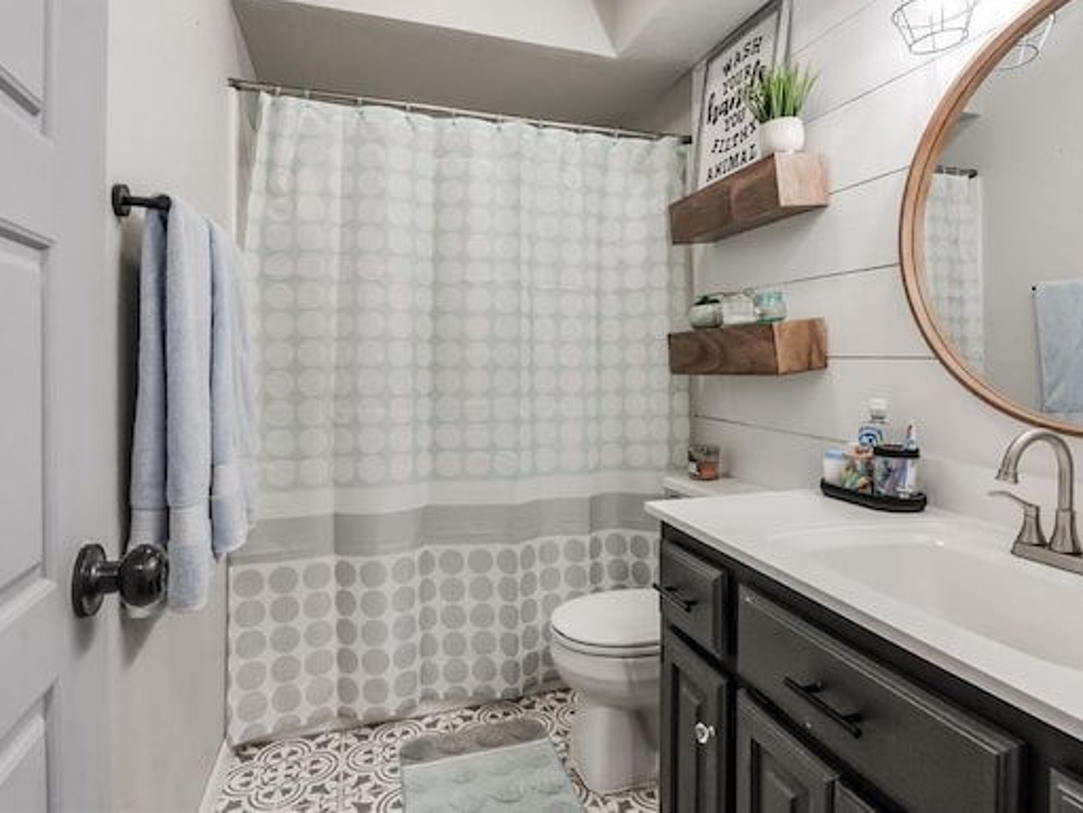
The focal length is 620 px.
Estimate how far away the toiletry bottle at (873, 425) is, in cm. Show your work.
Opposite edges: (877, 398), (869, 448)
Real size ≈ 11.9 cm
Size in the image = √((877 - 869)² + (448 - 398)²) = 51 px
Depth = focal length × real size / size in the image = 620 × 11.9 / 51 = 144.7 cm
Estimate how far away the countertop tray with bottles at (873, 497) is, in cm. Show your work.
Opposite edges: (821, 491), (927, 505)
Real size ≈ 22.9 cm
Size in the image = √((927 - 821)² + (505 - 491)²) = 107 px
Depth = focal length × real size / size in the image = 620 × 22.9 / 107 = 132.7 cm
